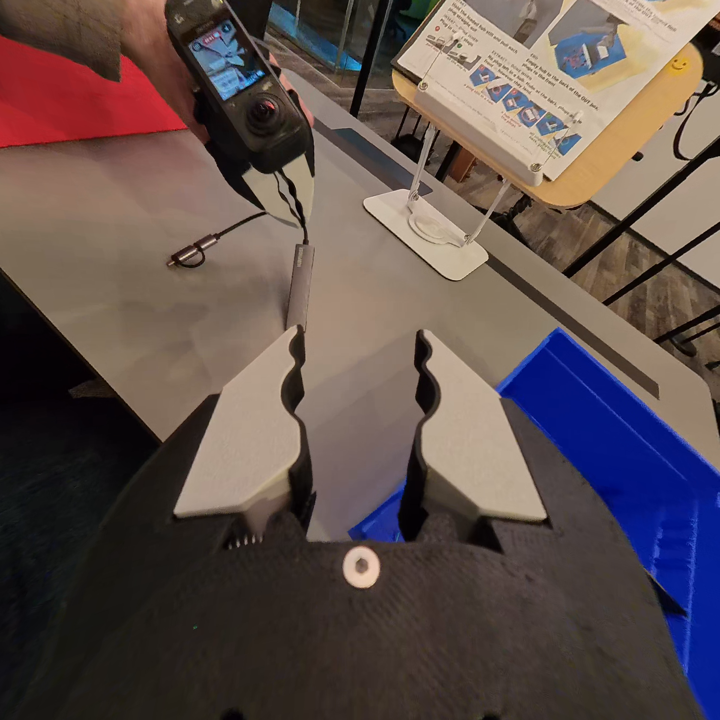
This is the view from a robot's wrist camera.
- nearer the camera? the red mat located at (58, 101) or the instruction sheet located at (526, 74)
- the red mat
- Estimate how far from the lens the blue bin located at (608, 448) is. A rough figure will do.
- 342 mm
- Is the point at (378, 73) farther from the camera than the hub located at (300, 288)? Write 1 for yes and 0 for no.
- 1
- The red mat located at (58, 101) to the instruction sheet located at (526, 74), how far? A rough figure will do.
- 570 mm
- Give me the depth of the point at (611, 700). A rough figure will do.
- 38 mm
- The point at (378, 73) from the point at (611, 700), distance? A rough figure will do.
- 5015 mm
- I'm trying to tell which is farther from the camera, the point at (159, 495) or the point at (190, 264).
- the point at (190, 264)
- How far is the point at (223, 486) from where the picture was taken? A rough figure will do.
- 66 mm
